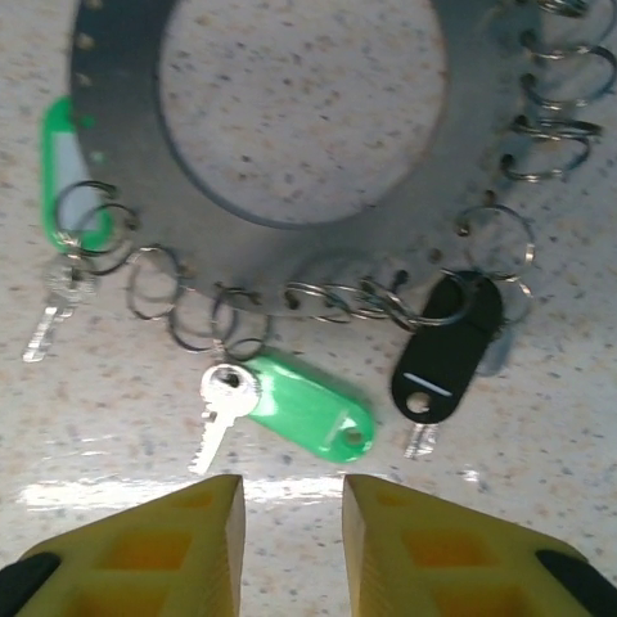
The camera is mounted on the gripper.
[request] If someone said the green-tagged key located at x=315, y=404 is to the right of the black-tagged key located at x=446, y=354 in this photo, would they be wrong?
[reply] yes
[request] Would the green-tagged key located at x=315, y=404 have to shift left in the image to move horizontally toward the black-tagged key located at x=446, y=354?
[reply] no
